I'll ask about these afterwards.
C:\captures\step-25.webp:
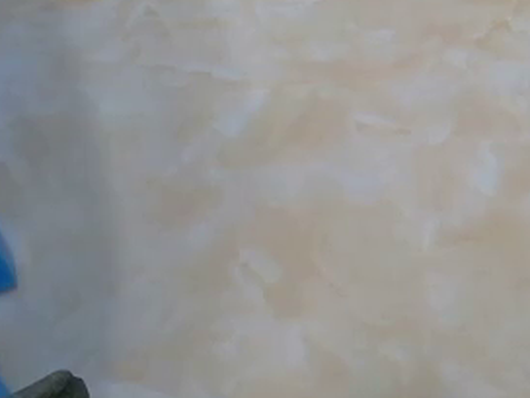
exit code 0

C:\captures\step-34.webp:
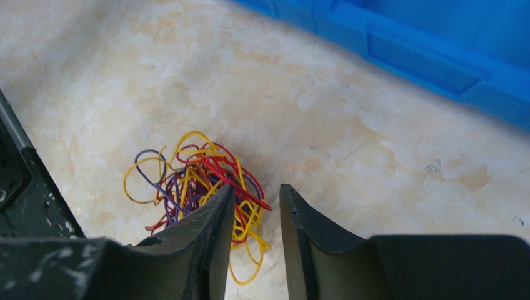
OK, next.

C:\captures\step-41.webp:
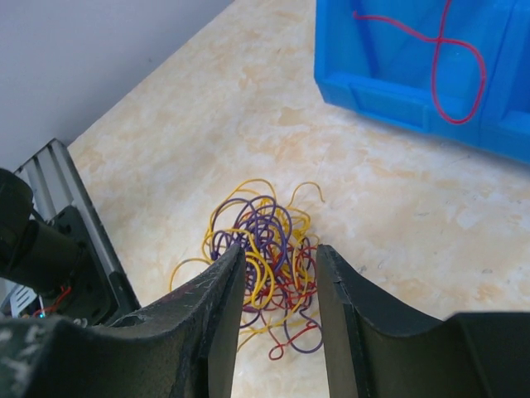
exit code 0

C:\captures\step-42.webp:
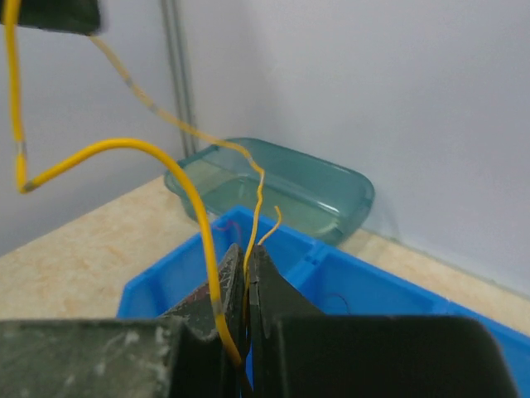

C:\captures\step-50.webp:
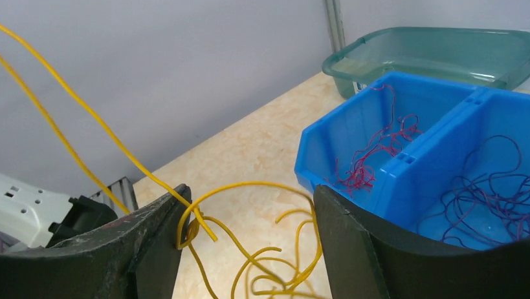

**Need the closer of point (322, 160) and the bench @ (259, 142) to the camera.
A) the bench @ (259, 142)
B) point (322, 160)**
B

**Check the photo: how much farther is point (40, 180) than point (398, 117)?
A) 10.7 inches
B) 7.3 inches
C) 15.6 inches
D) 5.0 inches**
D

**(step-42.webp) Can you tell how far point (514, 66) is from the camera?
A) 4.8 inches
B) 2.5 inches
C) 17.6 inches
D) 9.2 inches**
C

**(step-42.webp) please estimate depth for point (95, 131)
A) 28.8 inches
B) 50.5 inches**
A

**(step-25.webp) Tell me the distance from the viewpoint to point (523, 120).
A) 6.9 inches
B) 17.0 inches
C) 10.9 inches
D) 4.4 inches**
C

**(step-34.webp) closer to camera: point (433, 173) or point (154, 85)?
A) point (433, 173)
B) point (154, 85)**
A

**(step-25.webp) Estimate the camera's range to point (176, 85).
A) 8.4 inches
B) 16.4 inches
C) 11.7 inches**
C

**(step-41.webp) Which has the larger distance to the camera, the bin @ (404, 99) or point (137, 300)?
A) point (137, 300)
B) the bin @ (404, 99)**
A

